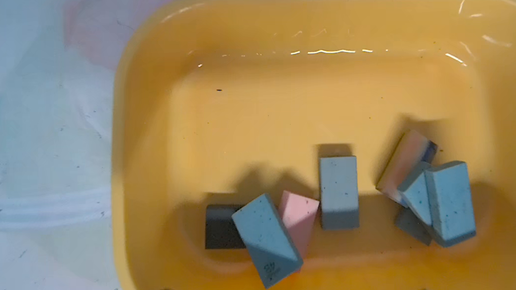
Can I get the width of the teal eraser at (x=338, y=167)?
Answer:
2.4 centimetres
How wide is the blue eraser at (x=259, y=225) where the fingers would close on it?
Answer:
2.6 centimetres
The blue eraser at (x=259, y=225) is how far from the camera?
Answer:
19.5 centimetres
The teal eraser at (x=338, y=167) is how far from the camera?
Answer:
21.5 centimetres
